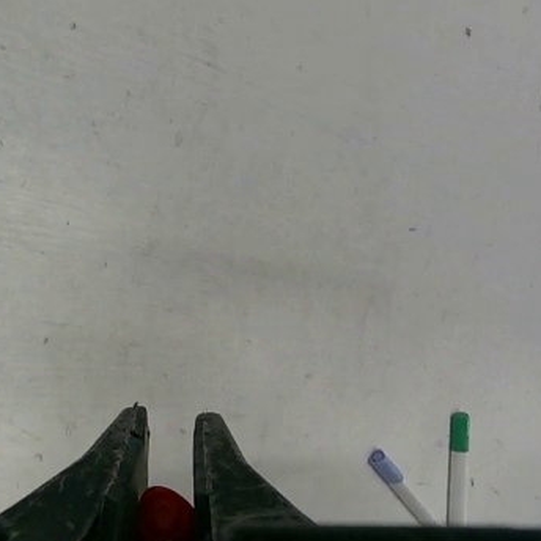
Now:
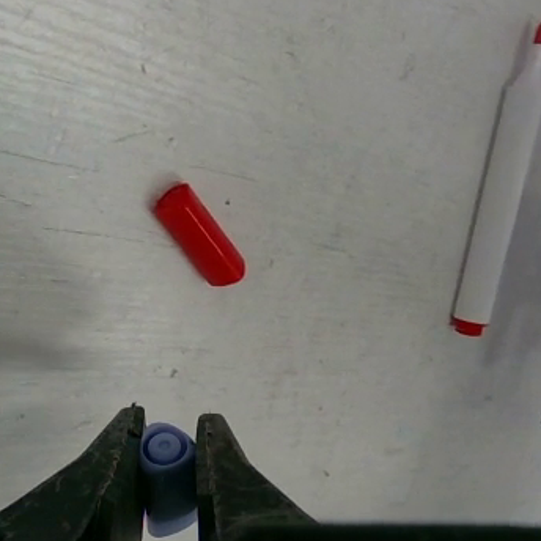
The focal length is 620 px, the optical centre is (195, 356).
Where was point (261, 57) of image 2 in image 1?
[76, 135]
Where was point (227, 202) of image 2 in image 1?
[67, 222]
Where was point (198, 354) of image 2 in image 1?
[62, 327]
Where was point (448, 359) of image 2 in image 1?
[264, 341]
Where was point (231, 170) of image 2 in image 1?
[67, 202]
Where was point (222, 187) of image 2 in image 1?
[62, 213]
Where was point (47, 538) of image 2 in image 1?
on the gripper
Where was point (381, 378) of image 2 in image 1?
[210, 353]
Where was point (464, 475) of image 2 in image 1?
[307, 443]
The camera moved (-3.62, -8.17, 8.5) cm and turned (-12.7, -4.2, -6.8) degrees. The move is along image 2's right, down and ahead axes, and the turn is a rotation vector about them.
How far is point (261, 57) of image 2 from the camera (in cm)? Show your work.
Same point in image 1: (76, 135)
Lens distortion: small
With the camera's turn undone = (76, 135) rotated by (12.7, 4.2, 6.8) degrees = (150, -44)
Parallax in x = 150 - 261 = -111 px
Pixels from centre = 150 - 195 = -45 px
Depth = (focal length × move right - pixels from centre × move ahead) / parallax = (620 × (-3.62) - (-45) × 8.5) / (-111) = (-2244.4 - (-382.5)) / (-111) = -1861.9 / (-111) = 16.8 cm
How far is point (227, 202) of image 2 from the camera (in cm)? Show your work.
Same point in image 1: (67, 222)
Lens distortion: small
With the camera's turn undone = (67, 222) rotated by (12.7, 4.2, 6.8) degrees = (132, 58)
Parallax in y = 58 - 202 = -144 px
Pixels from centre = 58 - 356 = -298 px
Depth = (focal length × move down - pixels from centre × move ahead) / parallax = (620 × (-8.17) - (-298) × 8.5) / (-144) = (-5065.4 - (-2533)) / (-144) = -2532.4 / (-144) = 17.6 cm
